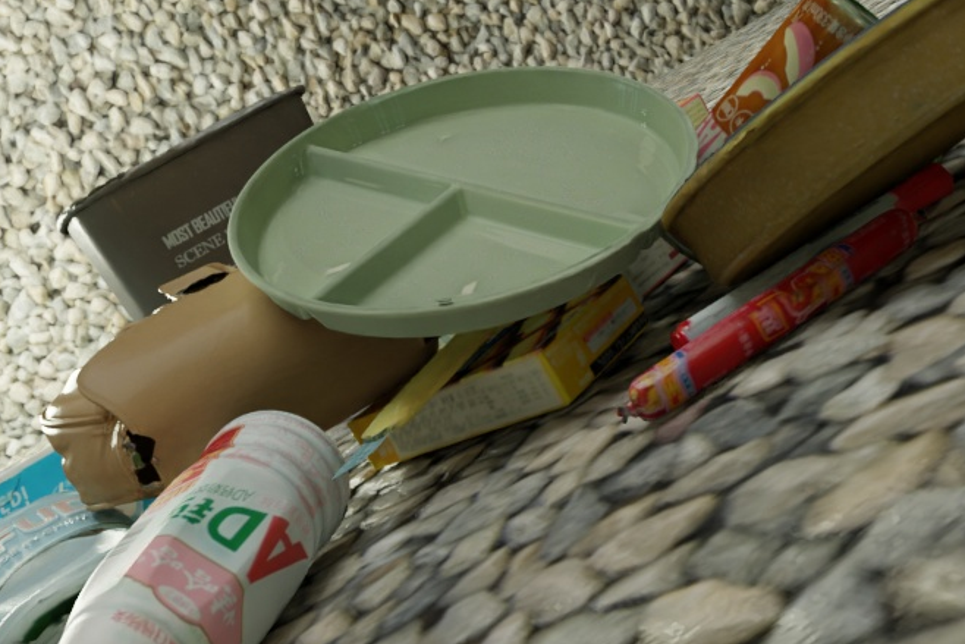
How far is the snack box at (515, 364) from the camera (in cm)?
67.1
